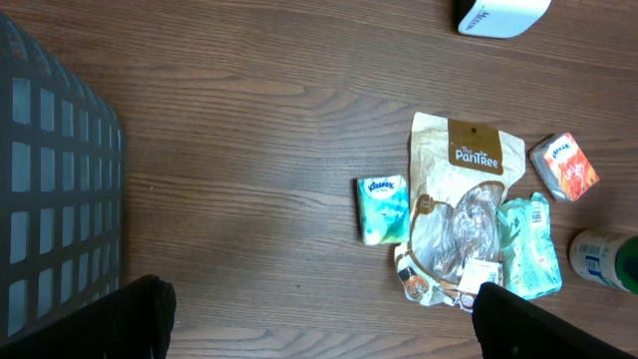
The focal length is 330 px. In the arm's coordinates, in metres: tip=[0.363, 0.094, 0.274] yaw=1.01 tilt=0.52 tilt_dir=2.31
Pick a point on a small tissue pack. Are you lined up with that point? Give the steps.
Small tissue pack: at (384, 207)
Going straight down, the gripper lands at: (282, 220)
Gap right in the picture ≈ 0.112 m
Gap up in the picture ≈ 0.016 m
Picture right, in the arm's axes = (cos(yaw), sin(yaw)) = (cos(1.01), sin(1.01)) = (0.532, 0.847)
Picture up, in the arm's axes = (-sin(yaw), cos(yaw)) = (-0.847, 0.532)
Move = gap right · picture right + gap up · picture up = 0.112 · (0.532, 0.847) + 0.016 · (-0.847, 0.532) = (0.046, 0.103) m
Goal = tip + move = (0.363, 0.094) + (0.046, 0.103) = (0.409, 0.197) m
Distance to move = √(0.046² + 0.103²) = 0.113 m
Lined up (within 0.02 m)? 0.113 ≥ 0.02, so no
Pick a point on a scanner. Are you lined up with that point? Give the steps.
Scanner: at (499, 15)
Going straight down, the gripper lands at: (282, 220)
Gap right in the picture ≈ 0.246 m
Gap up in the picture ≈ 0.241 m
Picture right, in the arm's axes = (cos(yaw), sin(yaw)) = (cos(1.01), sin(1.01)) = (0.532, 0.847)
Picture up, in the arm's axes = (-sin(yaw), cos(yaw)) = (-0.847, 0.532)
Move = gap right · picture right + gap up · picture up = 0.246 · (0.532, 0.847) + 0.241 · (-0.847, 0.532) = (-0.073, 0.337) m
Goal = tip + move = (0.363, 0.094) + (-0.073, 0.337) = (0.290, 0.431) m
Distance to move = √((-0.073)² + 0.337²) = 0.345 m
Lined up (within 0.02 m)? 0.345 ≥ 0.02, so no
